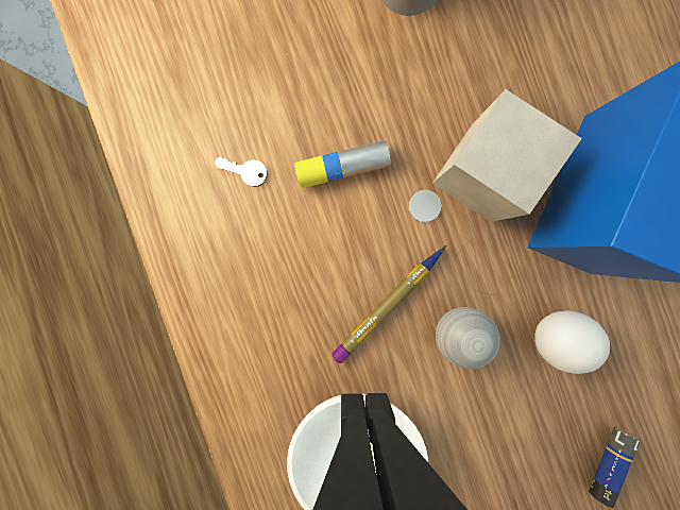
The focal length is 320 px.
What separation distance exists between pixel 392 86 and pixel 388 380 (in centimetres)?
21.5

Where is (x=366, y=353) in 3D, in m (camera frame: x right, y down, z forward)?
(0.019, 0.072, 0.234)

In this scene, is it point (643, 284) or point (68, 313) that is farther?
point (68, 313)

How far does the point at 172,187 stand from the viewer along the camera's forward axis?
0.238 metres

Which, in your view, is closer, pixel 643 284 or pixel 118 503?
pixel 643 284

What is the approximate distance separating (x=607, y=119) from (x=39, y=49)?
157.7 cm

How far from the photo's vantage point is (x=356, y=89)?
0.761 ft

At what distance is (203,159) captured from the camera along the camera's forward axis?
23.7 centimetres

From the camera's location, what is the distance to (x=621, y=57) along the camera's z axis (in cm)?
22.5

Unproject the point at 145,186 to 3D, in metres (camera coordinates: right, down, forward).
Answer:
(-0.147, -0.052, 0.239)

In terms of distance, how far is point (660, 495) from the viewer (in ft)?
0.747

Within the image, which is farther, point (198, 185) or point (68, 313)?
point (68, 313)

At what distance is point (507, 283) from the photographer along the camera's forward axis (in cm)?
23.0

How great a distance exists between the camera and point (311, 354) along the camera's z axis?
0.236 meters

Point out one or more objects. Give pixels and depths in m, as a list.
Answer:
- coin (425, 205): 0.229 m
- battery (343, 164): 0.215 m
- cube (507, 159): 0.179 m
- block (621, 188): 0.163 m
- pen (386, 307): 0.223 m
- ball (468, 338): 0.193 m

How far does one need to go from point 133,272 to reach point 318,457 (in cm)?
54.0

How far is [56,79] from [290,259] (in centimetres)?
136.6

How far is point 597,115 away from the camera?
0.690ft
